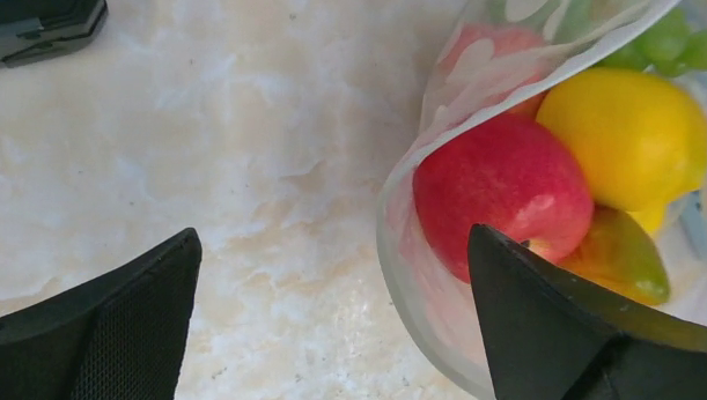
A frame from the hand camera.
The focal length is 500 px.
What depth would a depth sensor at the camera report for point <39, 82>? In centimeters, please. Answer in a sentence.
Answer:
Looking through the camera, point <39, 82> is about 23.3 cm away.
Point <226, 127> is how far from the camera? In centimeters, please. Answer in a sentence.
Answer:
In this image, the depth of point <226, 127> is roughly 26.8 cm.
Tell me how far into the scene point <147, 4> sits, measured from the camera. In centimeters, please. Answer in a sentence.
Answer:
From the lens, point <147, 4> is about 25.1 cm away.
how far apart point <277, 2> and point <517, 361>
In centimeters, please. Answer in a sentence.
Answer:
The direct distance between point <277, 2> and point <517, 361> works out to 23.4 cm.
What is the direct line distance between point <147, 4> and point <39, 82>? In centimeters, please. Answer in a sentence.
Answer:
Point <39, 82> lies at a distance from point <147, 4> of about 6.6 cm.
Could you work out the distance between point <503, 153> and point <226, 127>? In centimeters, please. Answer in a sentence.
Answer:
A straight line from point <503, 153> to point <226, 127> would be 14.6 cm long.
